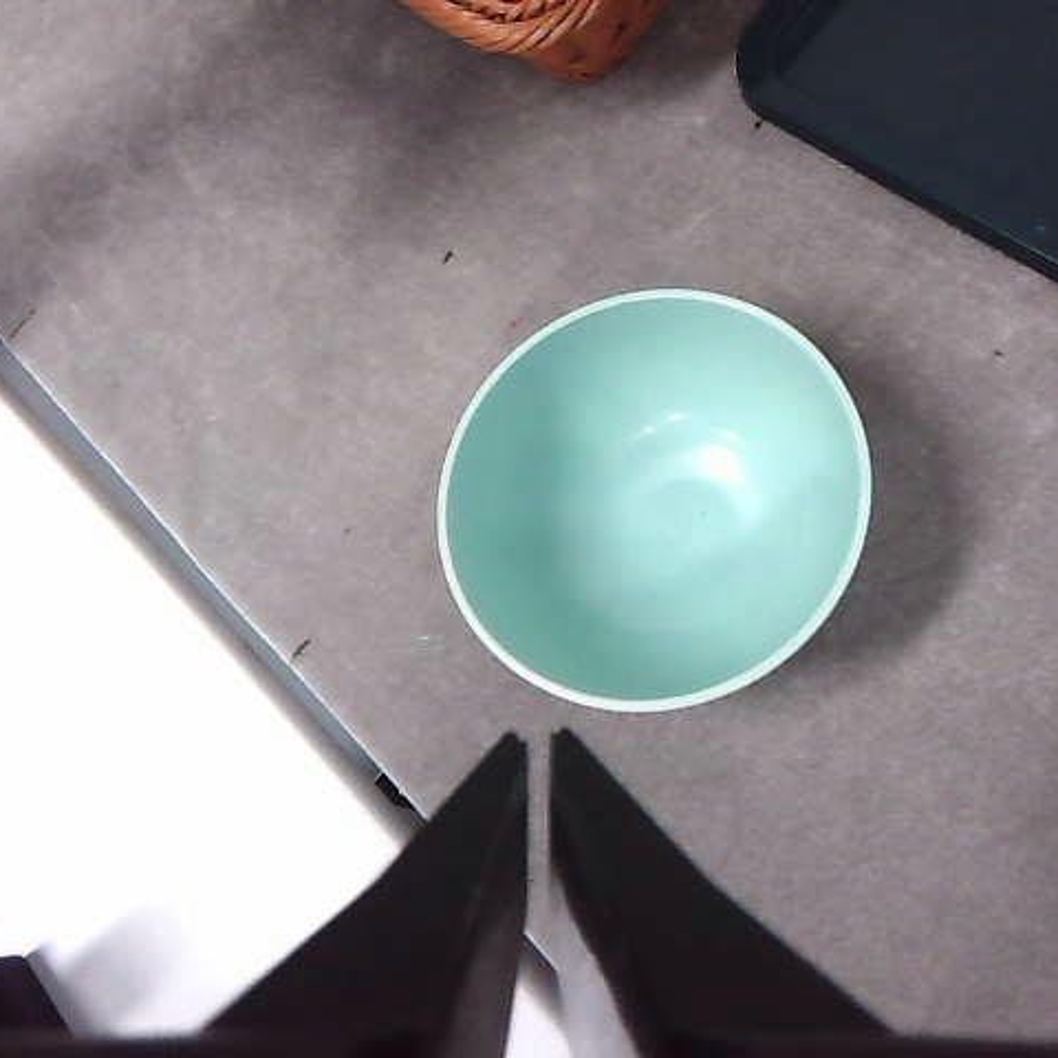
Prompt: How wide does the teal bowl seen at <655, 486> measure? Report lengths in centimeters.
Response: 11.8 cm

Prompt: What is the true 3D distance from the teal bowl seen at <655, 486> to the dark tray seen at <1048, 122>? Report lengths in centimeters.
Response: 16.6 cm

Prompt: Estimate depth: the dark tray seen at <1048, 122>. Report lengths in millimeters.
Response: 312 mm

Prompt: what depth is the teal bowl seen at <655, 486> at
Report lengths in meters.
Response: 0.323 m

